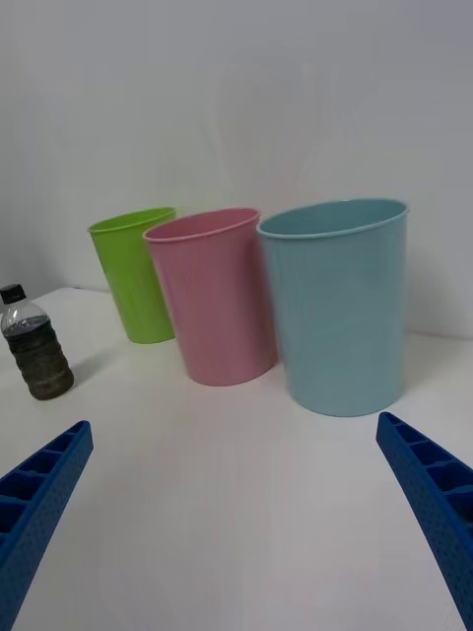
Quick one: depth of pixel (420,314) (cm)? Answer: 54.6 cm
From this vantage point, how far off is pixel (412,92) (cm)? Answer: 41.3 cm
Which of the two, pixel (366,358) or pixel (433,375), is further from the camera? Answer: Pixel (433,375)
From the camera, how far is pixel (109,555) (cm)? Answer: 35.1 cm
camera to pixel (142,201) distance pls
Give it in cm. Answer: 75.3 cm
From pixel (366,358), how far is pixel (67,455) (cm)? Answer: 33.4 cm
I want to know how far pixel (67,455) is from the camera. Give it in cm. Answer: 13.1 cm
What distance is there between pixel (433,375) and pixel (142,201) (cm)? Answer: 58.7 cm
